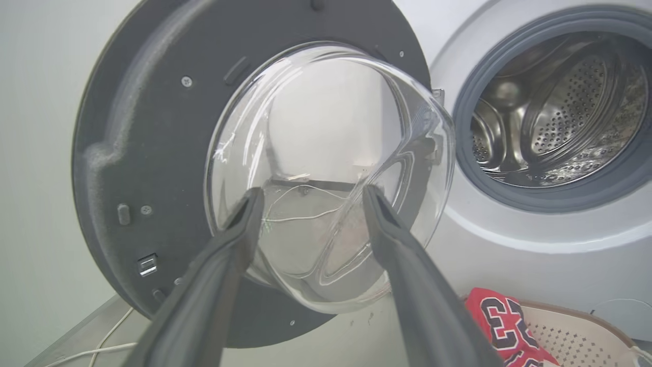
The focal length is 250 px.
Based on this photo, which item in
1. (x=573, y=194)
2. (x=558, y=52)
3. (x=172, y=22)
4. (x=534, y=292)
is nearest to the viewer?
(x=172, y=22)

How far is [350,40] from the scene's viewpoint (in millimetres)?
275

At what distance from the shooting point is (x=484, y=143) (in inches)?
30.97

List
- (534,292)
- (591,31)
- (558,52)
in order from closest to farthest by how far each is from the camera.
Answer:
(591,31), (534,292), (558,52)

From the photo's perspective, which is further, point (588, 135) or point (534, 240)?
point (588, 135)

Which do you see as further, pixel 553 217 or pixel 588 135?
pixel 588 135

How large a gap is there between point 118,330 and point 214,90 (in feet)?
2.88

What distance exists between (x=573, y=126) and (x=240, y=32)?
0.90 metres

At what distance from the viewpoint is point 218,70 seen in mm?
207

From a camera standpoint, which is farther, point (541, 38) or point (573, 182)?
point (573, 182)

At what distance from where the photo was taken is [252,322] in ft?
0.96

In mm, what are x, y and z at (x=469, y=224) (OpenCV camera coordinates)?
(310, 100, 523)

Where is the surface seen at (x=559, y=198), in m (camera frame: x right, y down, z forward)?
(0.441, 0.041, 0.449)

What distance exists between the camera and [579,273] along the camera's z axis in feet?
1.53

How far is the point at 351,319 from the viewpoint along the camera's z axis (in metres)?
0.65

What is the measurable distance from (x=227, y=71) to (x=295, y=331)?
13.09 inches

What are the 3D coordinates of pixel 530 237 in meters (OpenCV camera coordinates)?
(0.418, 0.122, 0.489)

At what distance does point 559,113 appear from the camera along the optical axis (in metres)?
0.68

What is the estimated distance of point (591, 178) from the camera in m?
0.43

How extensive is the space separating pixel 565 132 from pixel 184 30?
0.94 m

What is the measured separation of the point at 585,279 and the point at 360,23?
63.9 cm

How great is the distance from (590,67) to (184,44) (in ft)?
2.97

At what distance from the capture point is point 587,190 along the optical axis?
429 millimetres
